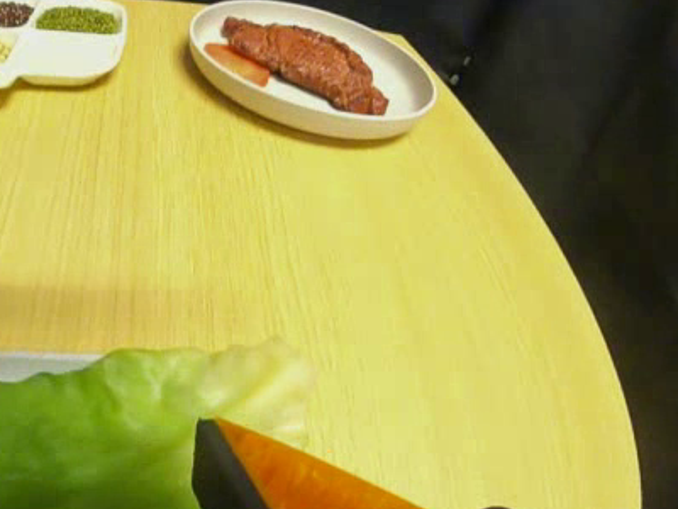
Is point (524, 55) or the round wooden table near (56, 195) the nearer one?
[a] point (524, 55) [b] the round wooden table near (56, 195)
[b] the round wooden table near (56, 195)
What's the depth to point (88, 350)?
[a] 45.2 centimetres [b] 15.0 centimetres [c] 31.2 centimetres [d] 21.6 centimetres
[d] 21.6 centimetres
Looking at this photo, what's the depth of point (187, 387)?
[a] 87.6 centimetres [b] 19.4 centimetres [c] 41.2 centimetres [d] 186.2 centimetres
[b] 19.4 centimetres
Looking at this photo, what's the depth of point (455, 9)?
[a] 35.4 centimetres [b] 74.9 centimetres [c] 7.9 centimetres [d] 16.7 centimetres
[b] 74.9 centimetres
